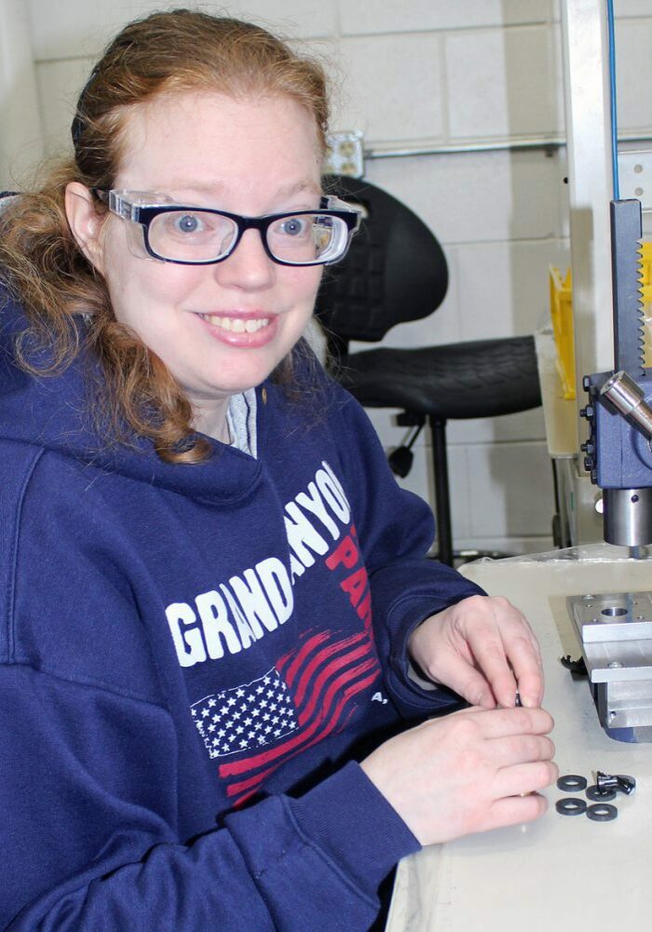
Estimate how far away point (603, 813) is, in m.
0.720
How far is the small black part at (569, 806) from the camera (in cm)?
73.2
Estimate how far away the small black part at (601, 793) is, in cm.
74.2
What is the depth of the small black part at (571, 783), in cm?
76.4
